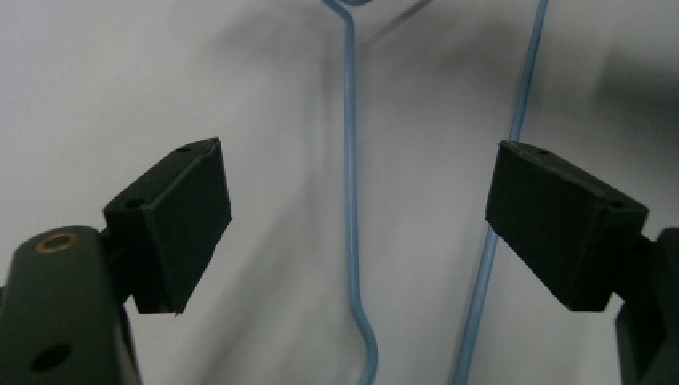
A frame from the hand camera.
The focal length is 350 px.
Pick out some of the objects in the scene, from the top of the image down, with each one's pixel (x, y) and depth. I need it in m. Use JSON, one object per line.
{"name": "blue wire", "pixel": [359, 316], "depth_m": 0.132}
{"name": "blue wire", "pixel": [465, 348], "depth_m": 0.132}

